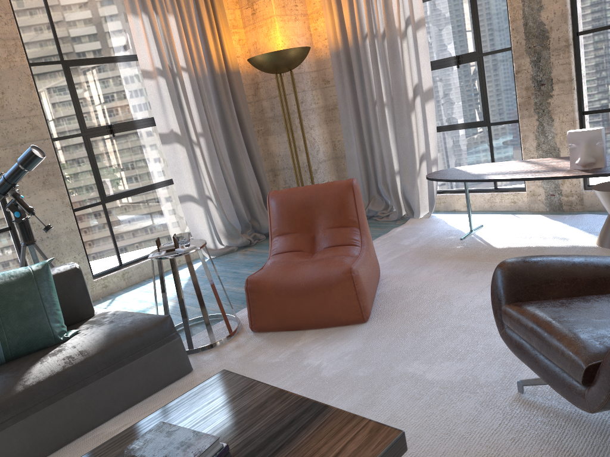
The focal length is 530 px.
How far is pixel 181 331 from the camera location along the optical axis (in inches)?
142

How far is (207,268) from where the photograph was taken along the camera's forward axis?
3.24 metres

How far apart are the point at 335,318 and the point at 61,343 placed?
149 cm

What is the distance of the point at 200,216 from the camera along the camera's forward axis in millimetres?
5302

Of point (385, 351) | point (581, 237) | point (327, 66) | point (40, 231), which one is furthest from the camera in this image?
point (327, 66)

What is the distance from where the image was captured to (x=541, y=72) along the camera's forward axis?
436 centimetres

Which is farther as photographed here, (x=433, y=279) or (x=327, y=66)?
(x=327, y=66)

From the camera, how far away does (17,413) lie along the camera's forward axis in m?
2.31

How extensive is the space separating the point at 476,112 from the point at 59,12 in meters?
3.80

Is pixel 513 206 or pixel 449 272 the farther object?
pixel 513 206

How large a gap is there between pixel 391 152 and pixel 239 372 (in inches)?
123

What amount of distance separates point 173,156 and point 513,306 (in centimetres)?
386

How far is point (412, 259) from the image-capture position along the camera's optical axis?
4078 mm

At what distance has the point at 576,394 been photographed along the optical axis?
5.35 ft

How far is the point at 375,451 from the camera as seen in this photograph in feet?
5.02

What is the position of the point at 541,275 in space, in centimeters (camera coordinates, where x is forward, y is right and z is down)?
(208, 93, 18)

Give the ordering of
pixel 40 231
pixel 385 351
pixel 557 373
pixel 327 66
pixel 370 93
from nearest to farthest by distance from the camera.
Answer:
pixel 557 373, pixel 385 351, pixel 40 231, pixel 370 93, pixel 327 66

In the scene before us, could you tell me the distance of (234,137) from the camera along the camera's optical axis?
5445mm

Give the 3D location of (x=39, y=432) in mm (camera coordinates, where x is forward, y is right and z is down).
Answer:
(2377, -1194, 918)

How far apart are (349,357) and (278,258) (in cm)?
101

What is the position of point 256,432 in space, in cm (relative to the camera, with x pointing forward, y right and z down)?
(173, -16, 67)

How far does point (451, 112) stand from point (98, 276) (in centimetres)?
365

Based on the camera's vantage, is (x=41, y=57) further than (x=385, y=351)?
Yes
